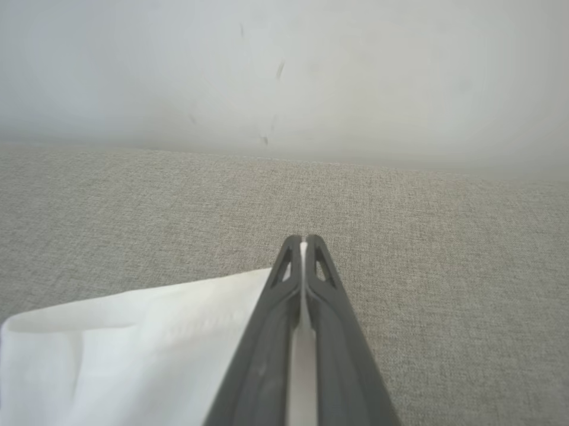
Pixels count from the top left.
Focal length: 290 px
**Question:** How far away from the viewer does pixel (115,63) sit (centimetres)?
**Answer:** 30.5 centimetres.

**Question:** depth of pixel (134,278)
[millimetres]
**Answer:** 159 millimetres.

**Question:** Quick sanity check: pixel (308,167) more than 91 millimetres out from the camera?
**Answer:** Yes.

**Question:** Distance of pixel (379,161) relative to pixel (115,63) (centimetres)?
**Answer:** 29.3 centimetres.

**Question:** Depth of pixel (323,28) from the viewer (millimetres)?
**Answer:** 230 millimetres.

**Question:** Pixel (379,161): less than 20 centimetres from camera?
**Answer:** No.

